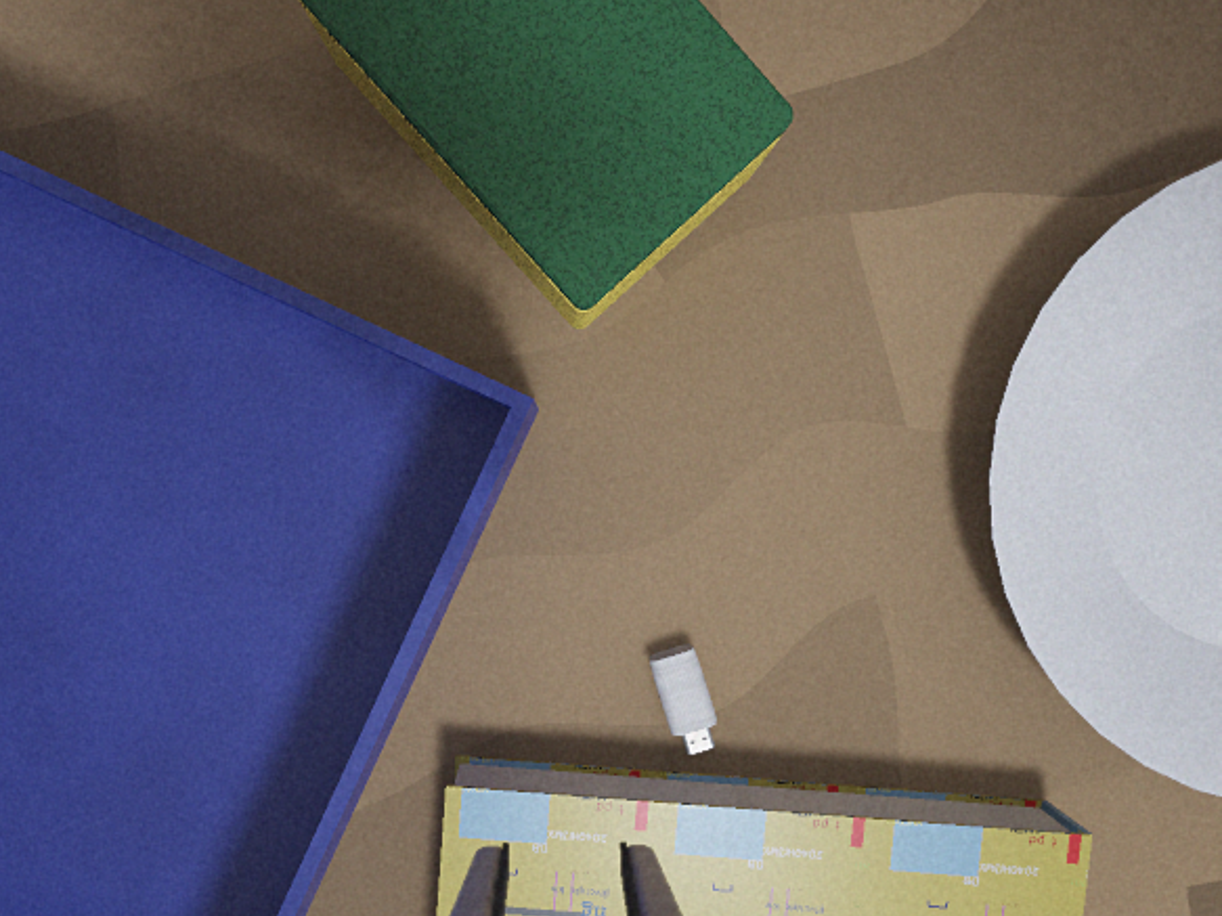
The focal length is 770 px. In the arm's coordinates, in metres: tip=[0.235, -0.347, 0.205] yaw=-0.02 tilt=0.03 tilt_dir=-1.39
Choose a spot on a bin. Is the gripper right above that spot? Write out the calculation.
Bin: at (137, 575)
Spot straight below the gripper: (559, 633)
Error right in the image ≈ -0.118 m
Error up in the image ≈ 0.019 m
Image right, in the arm's axes = (cos(yaw), sin(yaw)) = (cos(-0.02), sin(-0.02)) = (1.000, -0.020)
Image up, in the arm's axes = (-sin(yaw), cos(yaw)) = (0.020, 1.000)
Move = error right · image right + error up · image up = -0.118 · (1.000, -0.020) + 0.019 · (0.020, 1.000) = (-0.118, 0.021) m
New position = tip + move = (0.235, -0.347) + (-0.118, 0.021) = (0.117, -0.326) m
Distance to move = √((-0.118)² + 0.021²) = 0.120 m
Lined up (within 0.02 m)? 0.120 ≥ 0.02, so no
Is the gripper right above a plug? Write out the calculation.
Plug: at (684, 696)
Spot straight below the gripper: (559, 633)
Error right in the image ≈ 0.034 m
Error up in the image ≈ -0.016 m
Image right, in the arm's axes = (cos(yaw), sin(yaw)) = (cos(-0.02), sin(-0.02)) = (1.000, -0.020)
Image up, in the arm's axes = (-sin(yaw), cos(yaw)) = (0.020, 1.000)
Move = error right · image right + error up · image up = 0.034 · (1.000, -0.020) + (-0.016) · (0.020, 1.000) = (0.034, -0.017) m
New position = tip + move = (0.235, -0.347) + (0.034, -0.017) = (0.269, -0.364) m
Distance to move = √(0.034² + (-0.017)²) = 0.038 m
Lined up (within 0.02 m)? 0.038 ≥ 0.02, so no
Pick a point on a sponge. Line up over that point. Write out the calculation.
Sponge: at (560, 112)
Spot straight below the gripper: (559, 633)
Error right in the image ≈ 0.002 m
Error up in the image ≈ 0.129 m
Image right, in the arm's axes = (cos(yaw), sin(yaw)) = (cos(-0.02), sin(-0.02)) = (1.000, -0.020)
Image up, in the arm's axes = (-sin(yaw), cos(yaw)) = (0.020, 1.000)
Move = error right · image right + error up · image up = 0.002 · (1.000, -0.020) + 0.129 · (0.020, 1.000) = (0.005, 0.129) m
New position = tip + move = (0.235, -0.347) + (0.005, 0.129) = (0.240, -0.218) m
Distance to move = √(0.005² + 0.129²) = 0.129 m
Lined up to begin with (within 0.02 m)? 0.129 ≥ 0.02, so no
